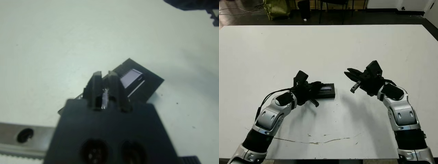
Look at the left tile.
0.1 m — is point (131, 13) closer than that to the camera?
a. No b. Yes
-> a
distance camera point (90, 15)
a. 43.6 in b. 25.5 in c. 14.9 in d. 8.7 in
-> d
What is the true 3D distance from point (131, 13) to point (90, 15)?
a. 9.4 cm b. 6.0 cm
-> a
